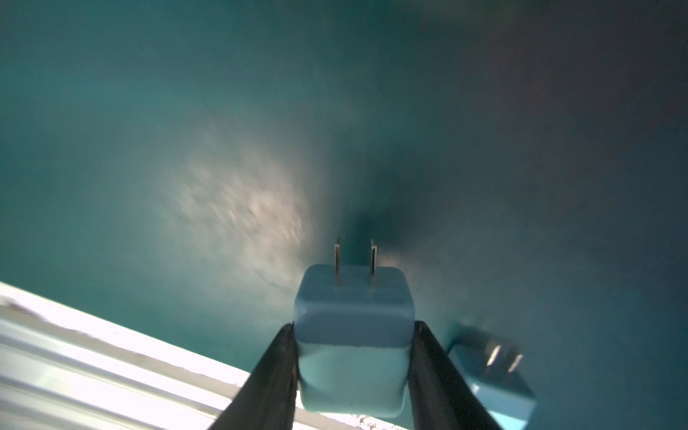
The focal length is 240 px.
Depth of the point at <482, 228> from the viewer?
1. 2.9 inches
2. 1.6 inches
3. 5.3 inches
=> 3
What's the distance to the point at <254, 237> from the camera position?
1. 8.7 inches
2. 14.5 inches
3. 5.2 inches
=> 3
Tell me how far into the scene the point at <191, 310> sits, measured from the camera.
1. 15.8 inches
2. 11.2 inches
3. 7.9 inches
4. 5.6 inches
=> 4
